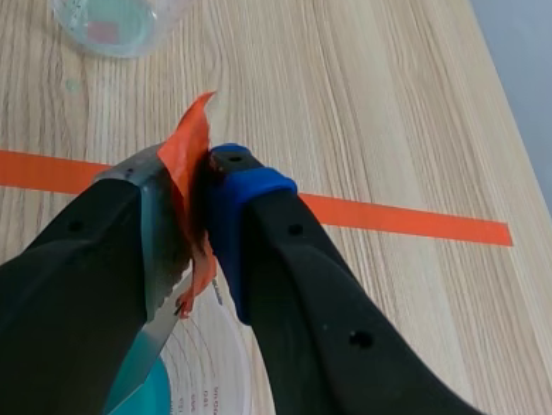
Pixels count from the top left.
[request] Distance of the point at (316,210) from the lens (cm)? Leave out the unit.
[reply] 36.3
[request] Distance of the point at (92,289) from the lens (cm)? Leave out the unit.
[reply] 8.6
[request] Distance of the point at (249,184) from the lens (cm)? Leave out the unit.
[reply] 11.0
[request] Distance of the point at (455,374) from the lens (cm)? Leave out the unit.
[reply] 36.6
[request] Distance of the point at (460,67) from the lens (cm)? Leave out the unit.
[reply] 52.1
[request] Distance of the point at (337,381) from the lens (cm)? Leave out the unit.
[reply] 6.5
